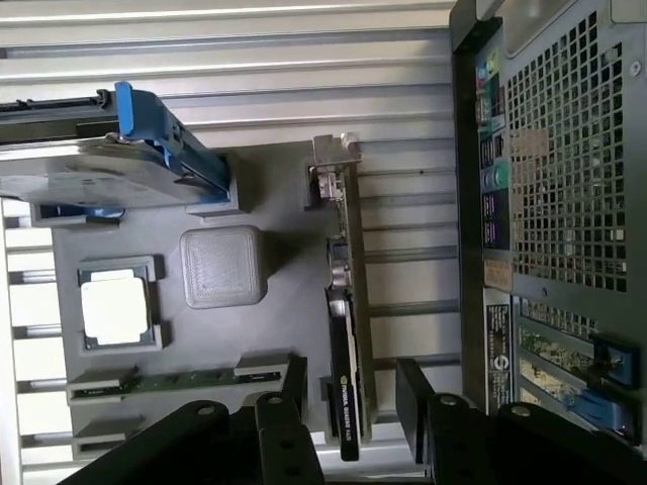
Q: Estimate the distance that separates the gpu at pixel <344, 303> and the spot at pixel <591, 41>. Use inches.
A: Approximately 6.2 in.
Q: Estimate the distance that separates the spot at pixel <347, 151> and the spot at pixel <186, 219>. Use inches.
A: Approximately 6.3 in.
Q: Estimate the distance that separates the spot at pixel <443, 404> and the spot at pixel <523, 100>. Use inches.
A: Approximately 7.2 in.
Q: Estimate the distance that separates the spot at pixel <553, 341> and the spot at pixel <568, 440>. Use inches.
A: Approximately 5.7 in.
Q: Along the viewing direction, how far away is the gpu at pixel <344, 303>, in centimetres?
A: Approximately 21.0 cm.
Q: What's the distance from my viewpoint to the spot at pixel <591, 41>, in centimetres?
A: Approximately 15.9 cm.
